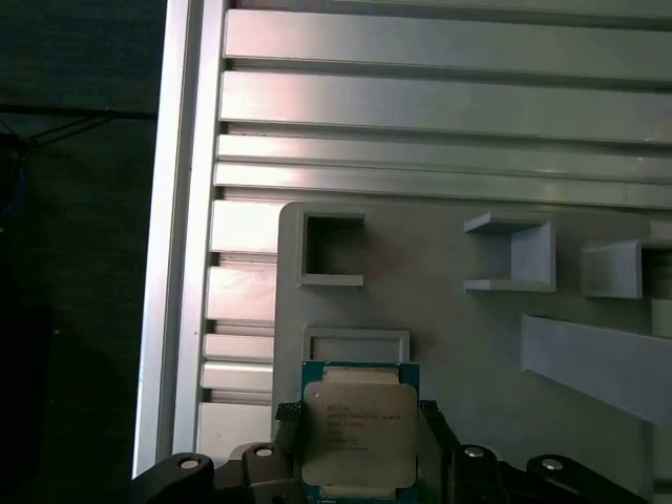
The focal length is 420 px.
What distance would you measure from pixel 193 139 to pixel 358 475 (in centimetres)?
20.6

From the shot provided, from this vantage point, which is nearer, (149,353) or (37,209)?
(149,353)

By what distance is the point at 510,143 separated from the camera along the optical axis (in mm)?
252

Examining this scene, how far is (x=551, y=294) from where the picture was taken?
240mm

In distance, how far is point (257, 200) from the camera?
252 mm

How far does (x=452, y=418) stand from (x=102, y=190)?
1.139 meters

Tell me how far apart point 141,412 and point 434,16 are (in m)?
0.298

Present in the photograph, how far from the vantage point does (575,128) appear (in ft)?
0.824

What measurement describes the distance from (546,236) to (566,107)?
0.333 feet

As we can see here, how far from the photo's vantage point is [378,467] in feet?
0.495

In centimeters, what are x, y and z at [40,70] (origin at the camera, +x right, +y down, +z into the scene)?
(-81.0, -51.2, 113.6)

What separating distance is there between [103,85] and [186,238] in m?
1.132

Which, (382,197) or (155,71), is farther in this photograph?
(155,71)

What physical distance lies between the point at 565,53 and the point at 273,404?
27.4cm

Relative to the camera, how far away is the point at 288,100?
252 mm

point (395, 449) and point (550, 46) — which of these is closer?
point (395, 449)

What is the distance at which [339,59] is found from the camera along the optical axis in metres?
0.254

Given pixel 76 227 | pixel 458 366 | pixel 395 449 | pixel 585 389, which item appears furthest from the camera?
pixel 76 227

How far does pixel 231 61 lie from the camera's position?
258 millimetres

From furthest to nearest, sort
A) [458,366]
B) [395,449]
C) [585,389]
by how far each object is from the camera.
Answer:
[458,366]
[585,389]
[395,449]

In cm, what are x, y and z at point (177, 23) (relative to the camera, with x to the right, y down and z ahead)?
(-9.6, -14.4, 25.5)

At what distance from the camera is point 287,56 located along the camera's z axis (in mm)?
254

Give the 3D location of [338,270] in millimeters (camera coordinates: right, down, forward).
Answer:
(3, 8, 240)
